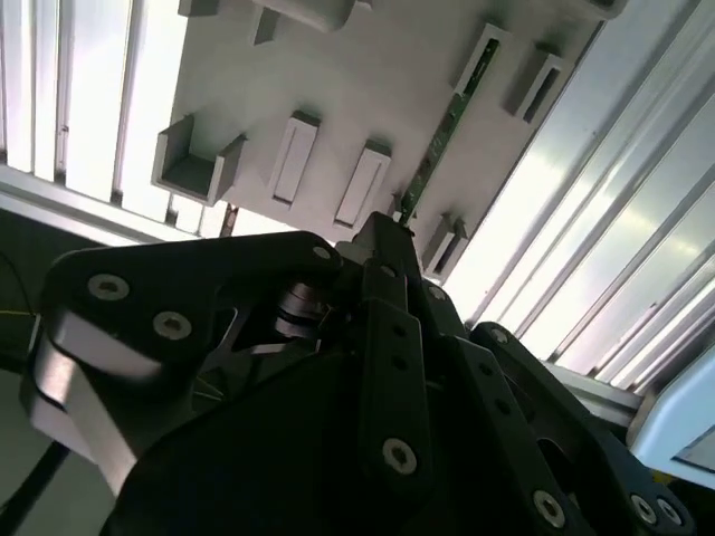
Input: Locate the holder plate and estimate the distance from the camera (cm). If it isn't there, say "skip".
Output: [335, 79], 25.5 cm
